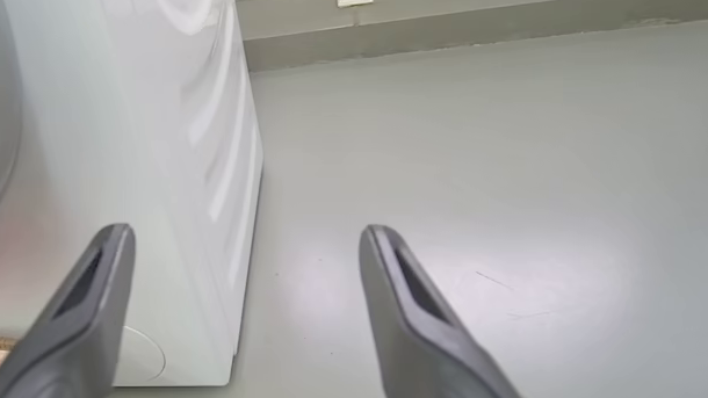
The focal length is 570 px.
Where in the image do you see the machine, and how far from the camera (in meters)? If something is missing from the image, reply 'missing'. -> (160, 23), 0.44 metres
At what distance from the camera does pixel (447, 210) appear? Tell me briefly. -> The depth at pixel (447, 210) is 0.84 metres.
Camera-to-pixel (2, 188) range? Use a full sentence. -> From where the picture was taken, pixel (2, 188) is about 0.41 metres away.
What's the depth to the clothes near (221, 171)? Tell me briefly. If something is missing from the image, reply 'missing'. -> missing
